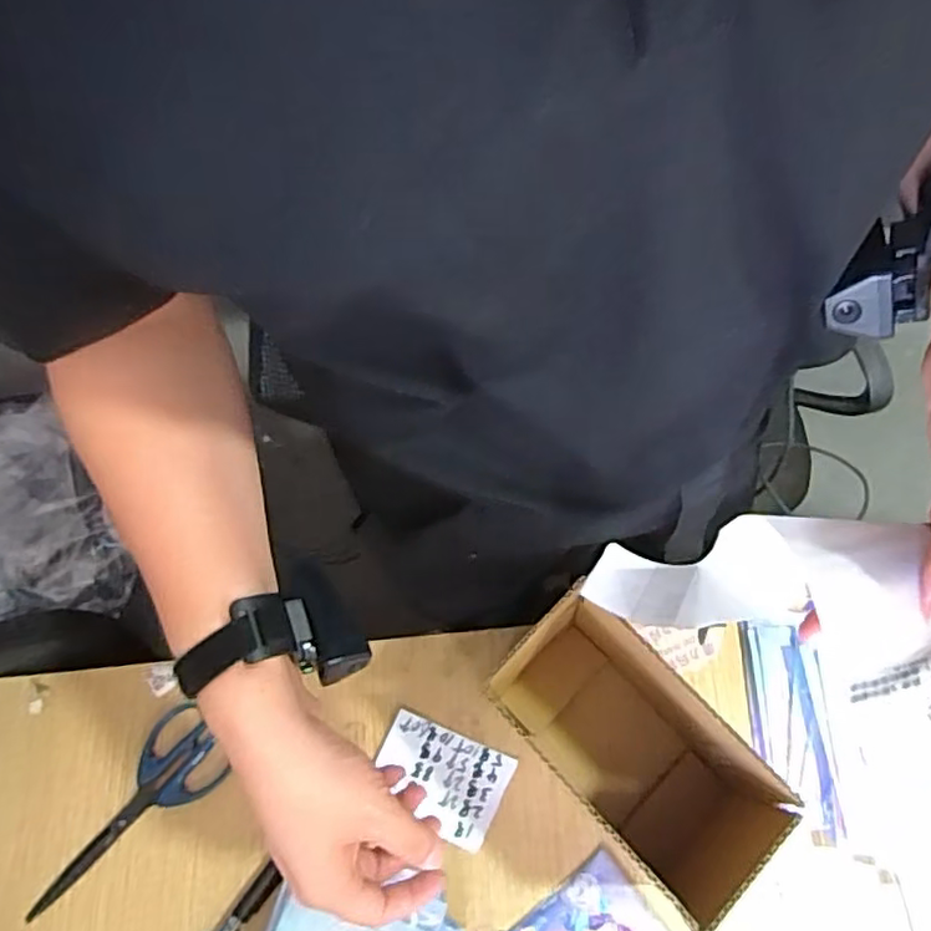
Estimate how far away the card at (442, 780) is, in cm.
66.5
